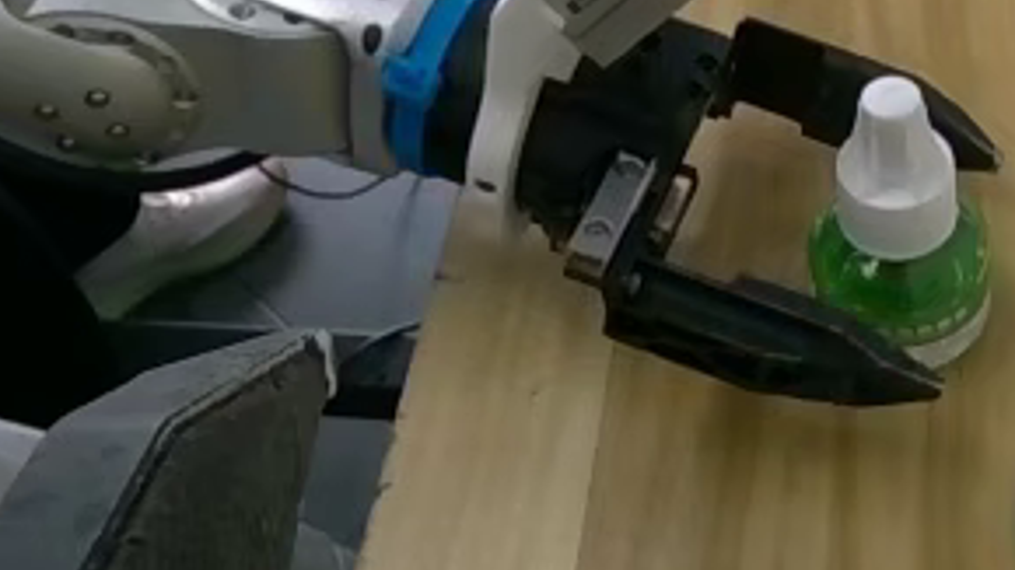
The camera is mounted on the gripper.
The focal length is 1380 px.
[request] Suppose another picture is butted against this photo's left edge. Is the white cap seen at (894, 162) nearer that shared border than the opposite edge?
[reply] no
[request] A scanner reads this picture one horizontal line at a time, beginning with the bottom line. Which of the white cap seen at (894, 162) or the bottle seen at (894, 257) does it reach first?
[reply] the bottle
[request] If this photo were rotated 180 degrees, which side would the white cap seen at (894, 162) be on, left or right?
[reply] left
